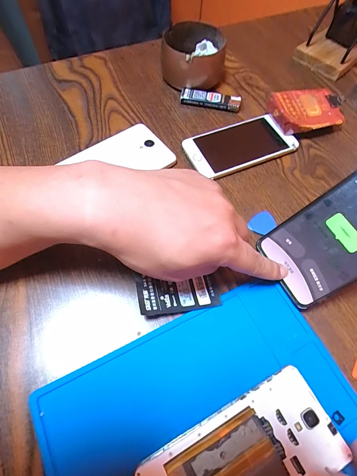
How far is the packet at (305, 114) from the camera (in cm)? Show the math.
Edge pixels: (274, 119), (339, 107)
Actual span ~ 8.6 cm
Span in the image = sqrt((339 - 274)**2 + (119 - 107)**2) = 66 px
Focal length ~ 270 px
Distance from the camera = focal length * actual span / span in the image = 270 * 8.6 / 66 = 35.2 cm
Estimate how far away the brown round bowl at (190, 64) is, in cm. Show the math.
Edge pixels: (193, 21), (193, 88)
Actual span ~ 9.3 cm
Span in the image = 88 - 21 = 67 px
Distance from the camera = focal length * actual span / span in the image = 270 * 9.3 / 67 = 37.5 cm
